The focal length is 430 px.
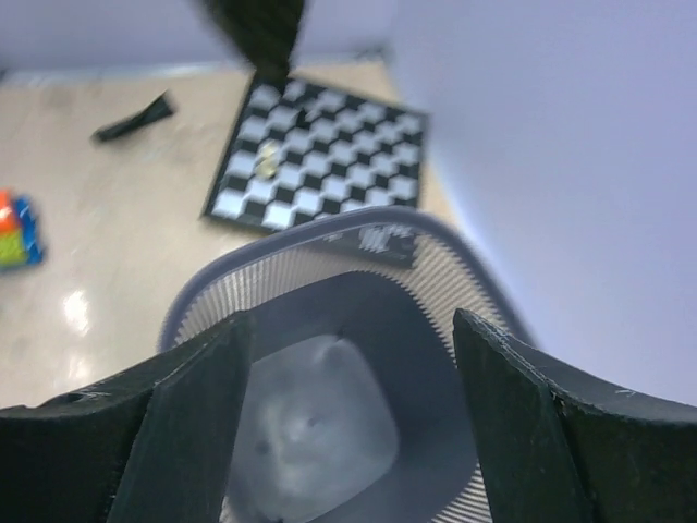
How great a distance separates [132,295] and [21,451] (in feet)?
1.836

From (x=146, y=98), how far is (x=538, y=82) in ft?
1.926

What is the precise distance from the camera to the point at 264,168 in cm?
65.0

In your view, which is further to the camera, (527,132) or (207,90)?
(207,90)

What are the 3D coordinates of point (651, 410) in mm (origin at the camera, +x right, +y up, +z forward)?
(43, -21, 61)

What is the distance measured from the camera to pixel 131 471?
0.068m

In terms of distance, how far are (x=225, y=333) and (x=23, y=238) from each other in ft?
1.792

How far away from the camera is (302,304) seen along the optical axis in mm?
449

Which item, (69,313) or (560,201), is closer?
(69,313)

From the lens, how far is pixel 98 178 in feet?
1.972

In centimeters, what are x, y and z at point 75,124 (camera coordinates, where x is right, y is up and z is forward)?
(-41.6, 21.2, 62.6)

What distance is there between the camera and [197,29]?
0.711 metres

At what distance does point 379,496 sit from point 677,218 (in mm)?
446

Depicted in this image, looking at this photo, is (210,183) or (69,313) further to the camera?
(210,183)

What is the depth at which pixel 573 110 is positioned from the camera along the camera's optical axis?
0.530 m

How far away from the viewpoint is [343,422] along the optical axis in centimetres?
55.1

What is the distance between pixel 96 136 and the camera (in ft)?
2.046

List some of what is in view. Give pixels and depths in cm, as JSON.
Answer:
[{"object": "bin", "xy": [327, 234], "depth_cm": 32.6}]
